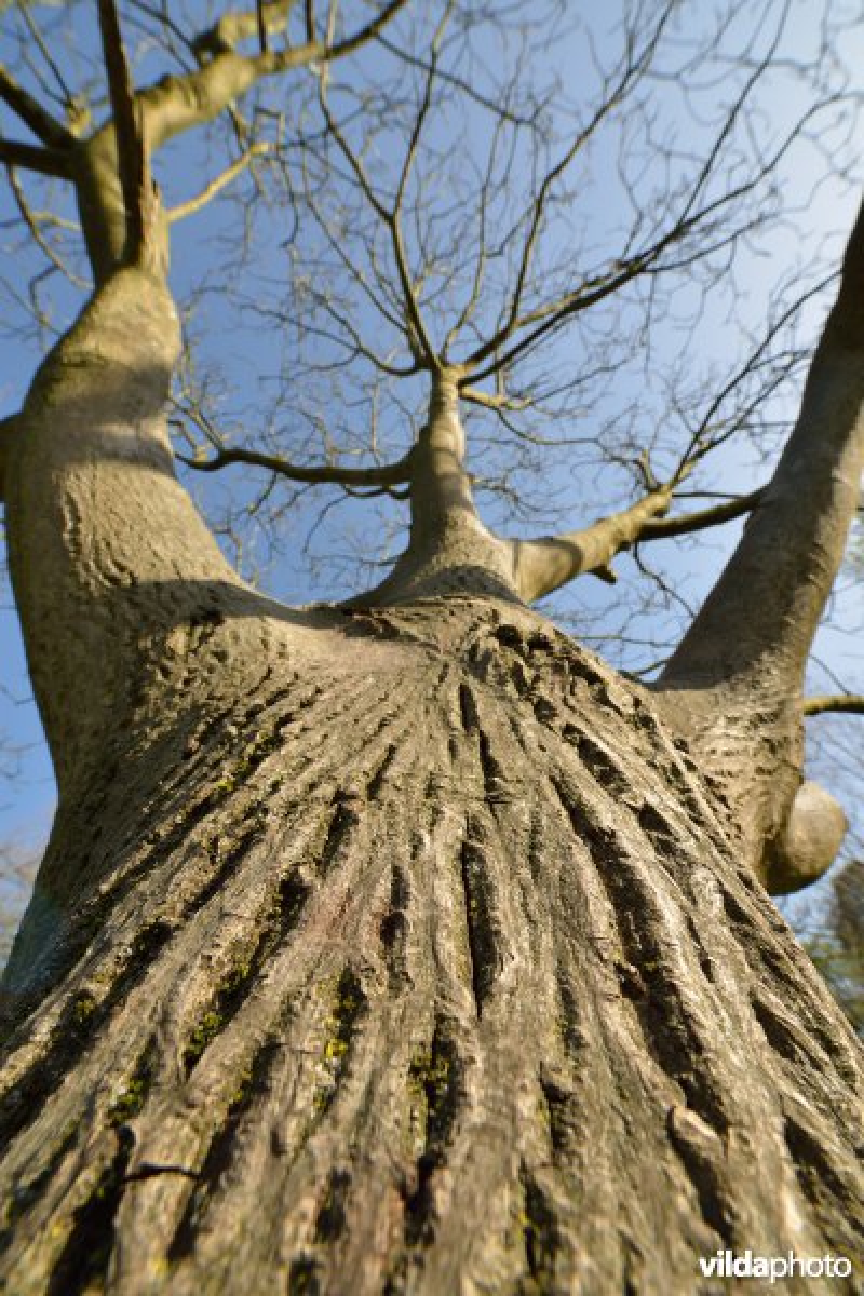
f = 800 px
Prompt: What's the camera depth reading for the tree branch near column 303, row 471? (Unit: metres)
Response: Approximately 3.43 meters.

